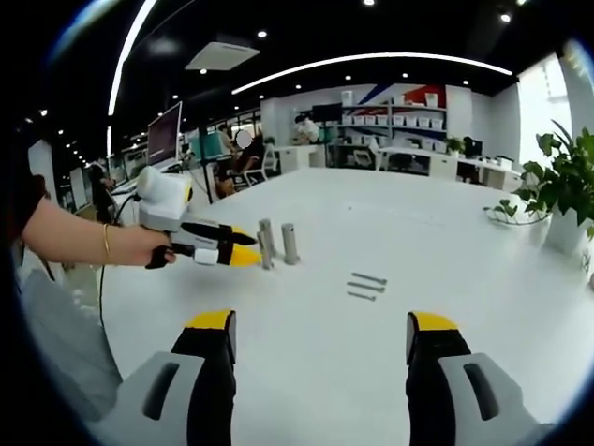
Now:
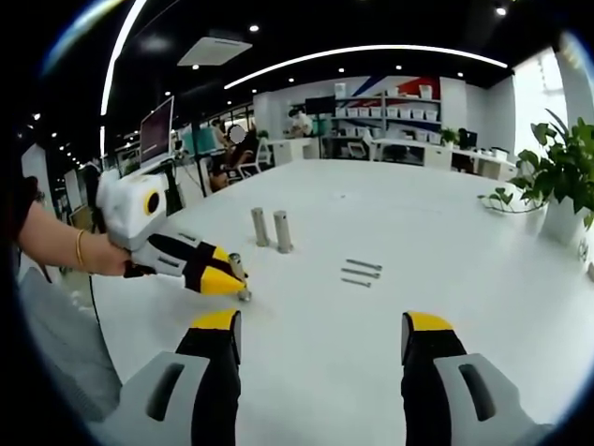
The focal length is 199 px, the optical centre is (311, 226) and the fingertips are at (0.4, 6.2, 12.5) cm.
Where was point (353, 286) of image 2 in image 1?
[358, 300]
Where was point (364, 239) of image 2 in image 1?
[370, 252]
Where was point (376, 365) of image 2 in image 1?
[377, 376]
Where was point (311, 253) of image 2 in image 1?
[317, 264]
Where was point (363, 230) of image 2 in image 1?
[369, 242]
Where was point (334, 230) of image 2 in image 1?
[340, 243]
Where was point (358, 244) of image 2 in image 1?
[363, 255]
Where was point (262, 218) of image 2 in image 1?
[270, 230]
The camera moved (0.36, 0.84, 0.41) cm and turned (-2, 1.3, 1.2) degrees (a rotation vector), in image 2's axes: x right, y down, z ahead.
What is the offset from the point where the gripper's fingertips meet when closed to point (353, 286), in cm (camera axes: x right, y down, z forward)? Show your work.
In image 1: (358, 300)
Lens distortion: small
With the camera's turn undone = (358, 300) rotated by (2, -1.3, -1.2) degrees = (354, 291)
Shift in y = 291 - 286 = 5 px, too small to triangulate
Depth ≈ 23.3 cm
Right of the camera ≈ 5.2 cm
Down from the camera ≈ 7.5 cm
Offset = (right, down, depth) - fingertips = (5.2, 7.5, 23.3) - (0.4, 6.2, 12.5) = (4.8, 1.3, 10.8) cm
If I closed now, would that point be between the fingertips? no
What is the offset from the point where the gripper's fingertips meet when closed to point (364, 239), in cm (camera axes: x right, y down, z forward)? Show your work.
In image 1: (370, 252)
Lens distortion: small
With the camera's turn undone = (370, 252) rotated by (2, -1.3, -1.2) degrees = (365, 244)
Shift in y = 244 - 239 = 5 px, too small to triangulate
Depth ≈ 32.7 cm
Right of the camera ≈ 9.0 cm
Down from the camera ≈ 2.3 cm
Offset = (right, down, depth) - fingertips = (9.0, 2.3, 32.7) - (0.4, 6.2, 12.5) = (8.6, -3.9, 20.2) cm
If I closed now, would that point be between the fingertips? no
